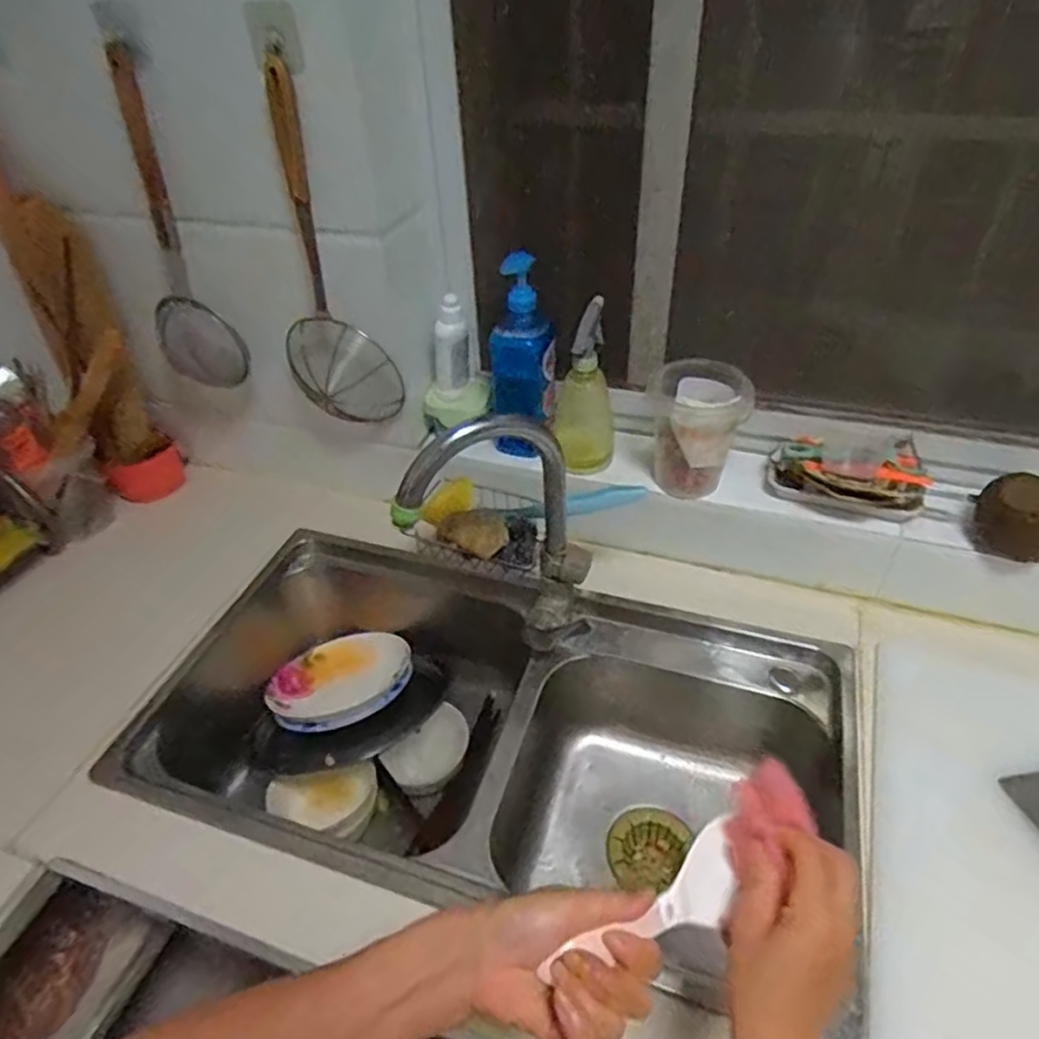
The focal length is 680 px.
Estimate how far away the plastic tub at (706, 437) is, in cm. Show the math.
Edges: (699, 358), (699, 499)
Physical span ≈ 18.1 cm
Span in the image = 499 - 358 = 141 px
Depth = focal length * physical span / span in the image = 680 * 18.1 / 141 = 87.3 cm
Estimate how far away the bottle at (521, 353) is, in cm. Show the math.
Edges: (523, 249), (523, 458)
Physical span ≈ 27.5 cm
Span in the image = 458 - 249 = 209 px
Depth = focal length * physical span / span in the image = 680 * 27.5 / 209 = 89.5 cm
